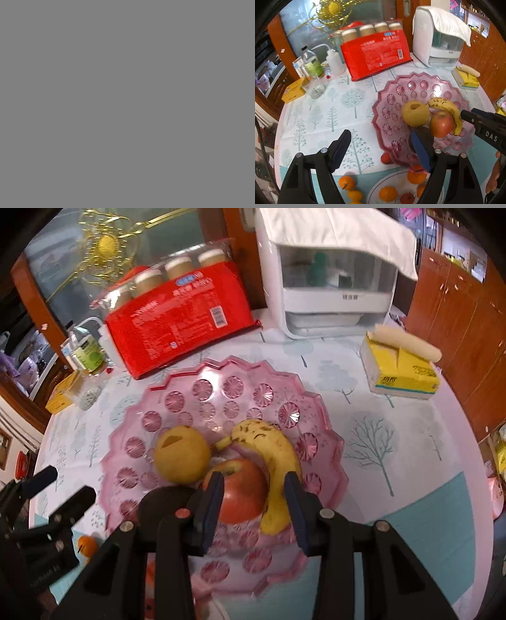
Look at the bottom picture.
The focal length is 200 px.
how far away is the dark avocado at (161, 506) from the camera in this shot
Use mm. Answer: 155
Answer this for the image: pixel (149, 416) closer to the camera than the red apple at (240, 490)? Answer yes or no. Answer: no
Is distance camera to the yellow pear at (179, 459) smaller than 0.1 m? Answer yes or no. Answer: no
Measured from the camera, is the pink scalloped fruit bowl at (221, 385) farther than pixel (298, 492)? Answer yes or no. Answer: yes
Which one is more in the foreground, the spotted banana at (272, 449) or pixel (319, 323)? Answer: spotted banana at (272, 449)
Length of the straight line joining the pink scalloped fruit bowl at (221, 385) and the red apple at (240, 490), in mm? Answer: 145
